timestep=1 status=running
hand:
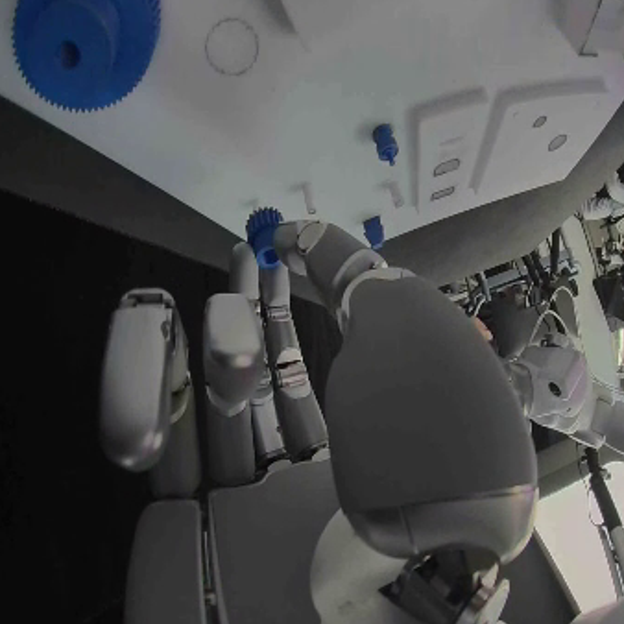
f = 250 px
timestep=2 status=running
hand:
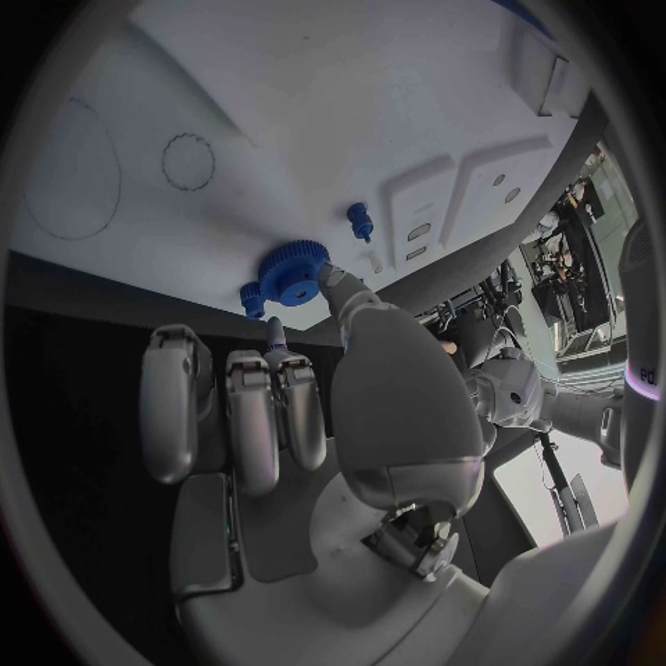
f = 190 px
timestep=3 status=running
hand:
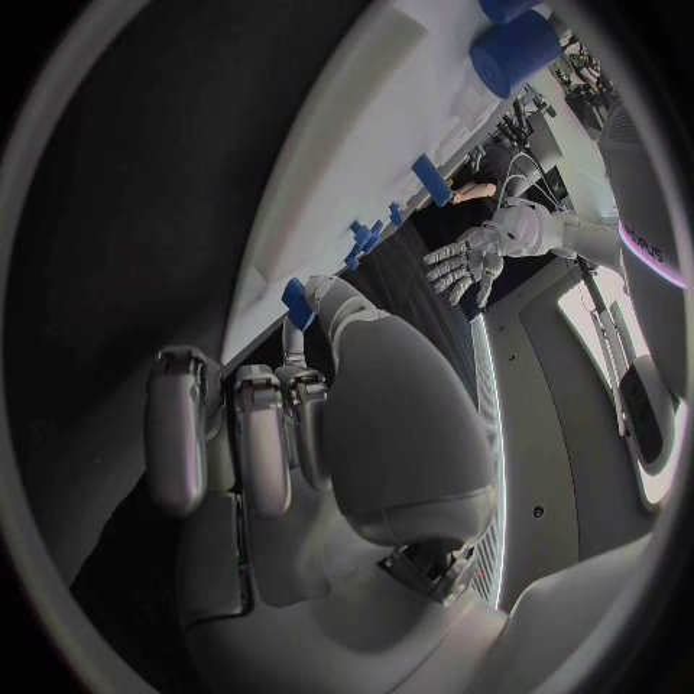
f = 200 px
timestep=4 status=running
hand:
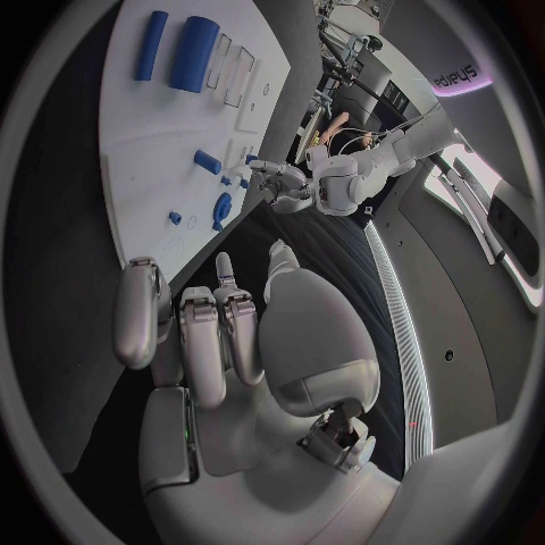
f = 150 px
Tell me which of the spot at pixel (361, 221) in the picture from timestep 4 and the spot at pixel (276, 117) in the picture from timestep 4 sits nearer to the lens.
spot at pixel (276, 117) in the picture from timestep 4

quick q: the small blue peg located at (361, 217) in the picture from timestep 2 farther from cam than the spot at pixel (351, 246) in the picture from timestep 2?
No.

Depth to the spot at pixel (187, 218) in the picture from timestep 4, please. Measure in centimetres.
23.0

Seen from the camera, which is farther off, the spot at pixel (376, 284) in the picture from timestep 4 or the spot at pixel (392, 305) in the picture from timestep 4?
spot at pixel (376, 284) in the picture from timestep 4

